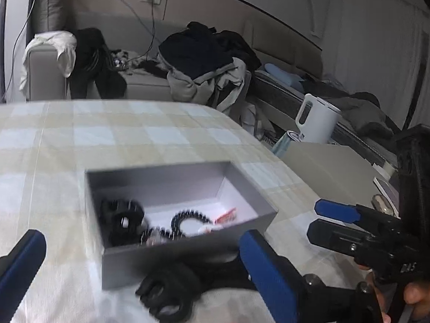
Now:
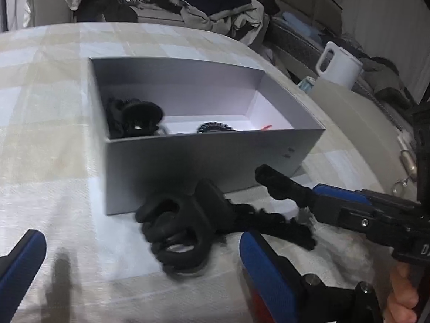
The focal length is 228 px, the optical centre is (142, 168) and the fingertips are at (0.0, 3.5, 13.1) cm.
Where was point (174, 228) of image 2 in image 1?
[164, 299]
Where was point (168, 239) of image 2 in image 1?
[161, 306]
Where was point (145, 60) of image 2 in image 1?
[131, 169]
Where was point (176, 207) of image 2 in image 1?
[163, 284]
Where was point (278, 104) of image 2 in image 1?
[241, 190]
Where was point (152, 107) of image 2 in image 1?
[136, 213]
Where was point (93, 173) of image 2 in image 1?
[91, 259]
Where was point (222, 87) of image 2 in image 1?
[195, 179]
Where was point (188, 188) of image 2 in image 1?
[169, 268]
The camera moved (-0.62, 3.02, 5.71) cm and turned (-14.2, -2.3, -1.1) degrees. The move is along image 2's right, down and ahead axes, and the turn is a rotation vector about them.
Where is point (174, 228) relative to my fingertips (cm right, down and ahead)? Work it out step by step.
Same point in image 1: (164, 299)
Lens distortion: too large to triangulate
Depth by eye ≈ 11.9 cm
Right of the camera = (x − centre x) × depth ÷ focal length = (174 − 142) × 11.9 ÷ 228 = 1.7 cm
Down from the camera = (y − centre y) × depth ÷ focal length = (228 − 168) × 11.9 ÷ 228 = 3.1 cm
Offset = (right, down, depth) − fingertips = (1.7, 3.1, 11.9) − (0.0, 3.5, 13.1) = (1.7, -0.4, -1.2) cm
Between the fingers? yes
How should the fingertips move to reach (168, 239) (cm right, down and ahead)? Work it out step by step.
Same point in image 1: (161, 306)
Lens distortion: too large to triangulate
Depth by eye ≈ 12.4 cm
Right of the camera = (x − centre x) × depth ÷ focal length = (168 − 142) × 12.4 ÷ 228 = 1.4 cm
Down from the camera = (y − centre y) × depth ÷ focal length = (239 − 168) × 12.4 ÷ 228 = 3.9 cm
Offset = (right, down, depth) − fingertips = (1.4, 3.9, 12.4) − (0.0, 3.5, 13.1) = (1.4, 0.4, -0.7) cm
Between the fingers? yes
